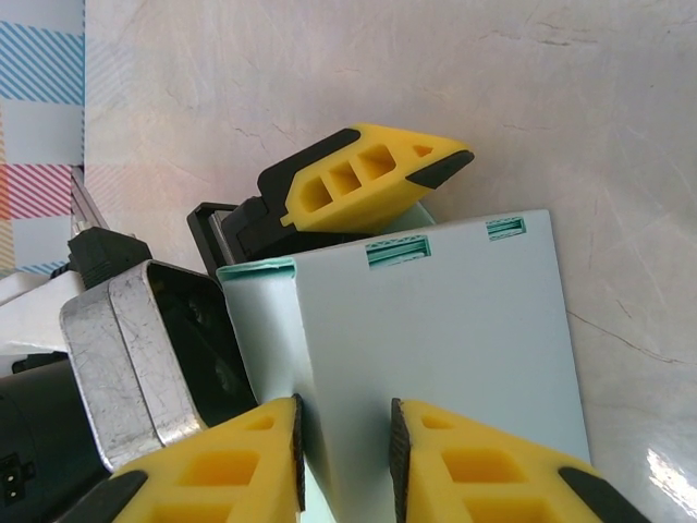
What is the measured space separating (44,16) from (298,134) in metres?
0.47

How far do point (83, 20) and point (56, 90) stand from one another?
0.314 ft

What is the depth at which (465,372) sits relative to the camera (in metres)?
0.11

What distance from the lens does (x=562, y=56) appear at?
0.439ft

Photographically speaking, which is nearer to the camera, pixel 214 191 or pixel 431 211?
pixel 431 211

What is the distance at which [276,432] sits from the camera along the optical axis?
0.07 m

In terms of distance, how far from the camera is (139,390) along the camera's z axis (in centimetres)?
8.6

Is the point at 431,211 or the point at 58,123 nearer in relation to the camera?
the point at 431,211

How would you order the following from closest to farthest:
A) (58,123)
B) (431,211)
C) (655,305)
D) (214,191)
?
1. (655,305)
2. (431,211)
3. (214,191)
4. (58,123)

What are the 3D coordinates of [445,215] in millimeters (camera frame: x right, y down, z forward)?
(42, -19, 173)

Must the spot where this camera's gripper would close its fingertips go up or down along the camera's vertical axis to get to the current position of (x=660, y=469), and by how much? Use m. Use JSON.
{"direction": "down", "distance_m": 0.029}

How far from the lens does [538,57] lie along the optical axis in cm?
13.9

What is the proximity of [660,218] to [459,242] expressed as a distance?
0.06m

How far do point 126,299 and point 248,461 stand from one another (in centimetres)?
4.4

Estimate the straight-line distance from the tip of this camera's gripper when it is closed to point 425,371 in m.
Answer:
0.02

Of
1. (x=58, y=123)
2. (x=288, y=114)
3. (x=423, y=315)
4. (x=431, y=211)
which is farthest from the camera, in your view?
(x=58, y=123)

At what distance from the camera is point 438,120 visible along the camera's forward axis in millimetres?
169

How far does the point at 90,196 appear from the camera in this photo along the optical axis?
0.56 m

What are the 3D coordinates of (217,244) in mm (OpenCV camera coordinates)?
(-49, -7, 165)

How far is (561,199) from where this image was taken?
0.14 metres

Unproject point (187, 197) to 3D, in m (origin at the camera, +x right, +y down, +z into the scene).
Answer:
(-0.126, -0.053, 0.345)

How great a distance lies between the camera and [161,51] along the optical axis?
0.34 metres

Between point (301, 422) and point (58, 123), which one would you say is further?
point (58, 123)

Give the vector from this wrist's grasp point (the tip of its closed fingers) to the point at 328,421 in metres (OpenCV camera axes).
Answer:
(-0.004, -0.004, -0.009)

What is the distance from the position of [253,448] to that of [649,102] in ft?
0.45

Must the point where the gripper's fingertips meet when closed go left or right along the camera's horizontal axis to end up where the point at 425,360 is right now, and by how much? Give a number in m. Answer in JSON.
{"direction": "right", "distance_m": 0.018}

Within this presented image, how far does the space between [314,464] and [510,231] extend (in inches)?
3.35
